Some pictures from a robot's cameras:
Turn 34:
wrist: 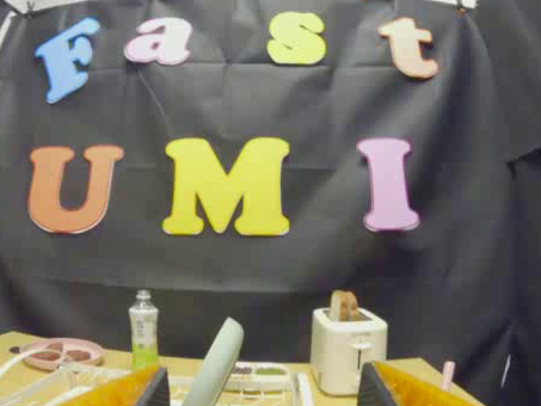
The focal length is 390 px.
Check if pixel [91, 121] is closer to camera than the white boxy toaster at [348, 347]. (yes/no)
No
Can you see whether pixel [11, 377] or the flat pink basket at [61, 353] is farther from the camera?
The flat pink basket at [61, 353]
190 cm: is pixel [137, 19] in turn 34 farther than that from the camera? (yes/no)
No
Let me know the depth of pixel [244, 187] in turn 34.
105.2 cm
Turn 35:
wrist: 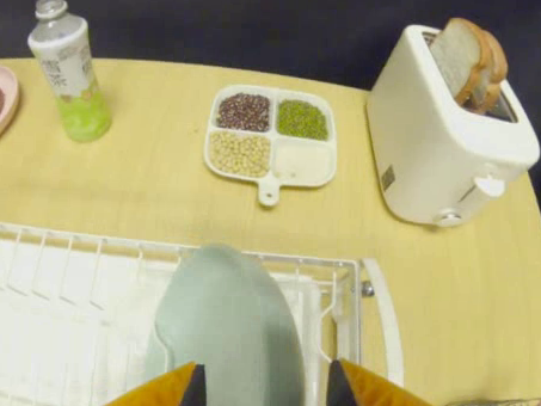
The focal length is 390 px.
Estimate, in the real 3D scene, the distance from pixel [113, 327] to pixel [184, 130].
28.9 cm
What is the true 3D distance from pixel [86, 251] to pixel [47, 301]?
7.4 cm
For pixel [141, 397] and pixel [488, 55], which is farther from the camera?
Pixel [488, 55]
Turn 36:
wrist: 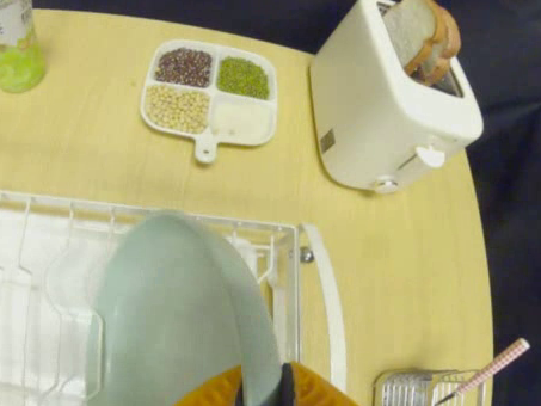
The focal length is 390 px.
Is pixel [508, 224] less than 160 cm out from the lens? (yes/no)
Yes
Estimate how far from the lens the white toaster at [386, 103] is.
34.0 cm
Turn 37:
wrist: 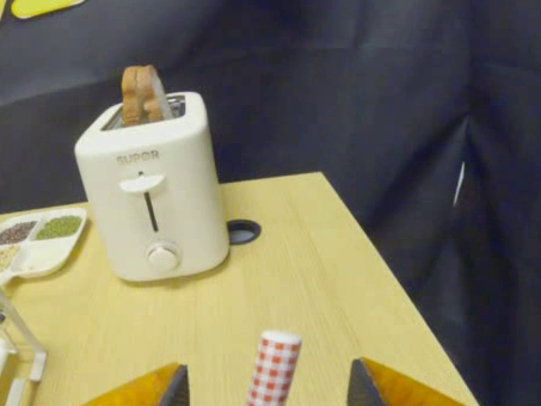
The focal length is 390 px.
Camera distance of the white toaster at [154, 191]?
31.1 cm
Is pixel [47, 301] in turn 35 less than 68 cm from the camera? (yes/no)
Yes
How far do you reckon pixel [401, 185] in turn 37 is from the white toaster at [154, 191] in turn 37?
57.8 cm
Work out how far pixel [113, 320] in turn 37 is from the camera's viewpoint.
31.0 cm
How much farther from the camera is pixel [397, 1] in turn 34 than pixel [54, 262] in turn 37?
80.2 cm
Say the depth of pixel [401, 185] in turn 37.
75.8 cm
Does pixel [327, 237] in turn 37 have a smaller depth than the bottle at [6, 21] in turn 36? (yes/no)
No
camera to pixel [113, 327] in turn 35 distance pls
32.4 cm
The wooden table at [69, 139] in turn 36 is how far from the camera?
37.3 cm
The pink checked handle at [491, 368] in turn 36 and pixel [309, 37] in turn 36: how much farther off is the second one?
34.3 cm
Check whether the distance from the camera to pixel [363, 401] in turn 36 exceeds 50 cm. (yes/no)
No
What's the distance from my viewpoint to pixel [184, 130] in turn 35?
47.9 cm
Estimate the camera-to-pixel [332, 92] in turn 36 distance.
42.9 cm
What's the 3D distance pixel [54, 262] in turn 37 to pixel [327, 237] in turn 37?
31.7 cm
